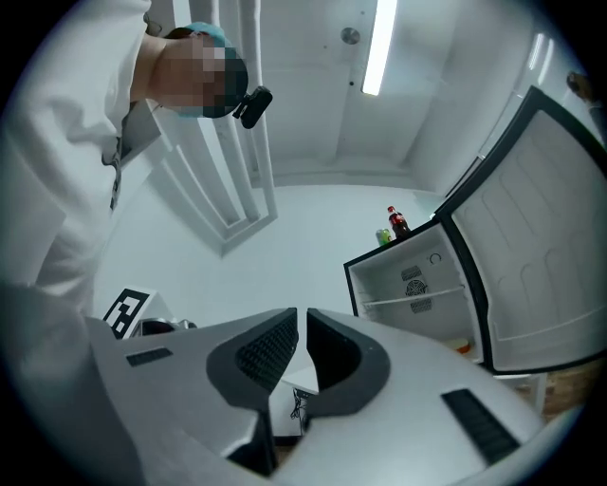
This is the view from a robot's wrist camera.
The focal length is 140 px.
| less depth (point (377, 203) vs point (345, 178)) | point (377, 203) |
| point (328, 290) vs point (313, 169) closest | point (328, 290) |
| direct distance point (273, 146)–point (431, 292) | 255 cm |
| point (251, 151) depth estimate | 204 cm |
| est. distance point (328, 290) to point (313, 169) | 192 cm |
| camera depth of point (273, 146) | 206 cm |
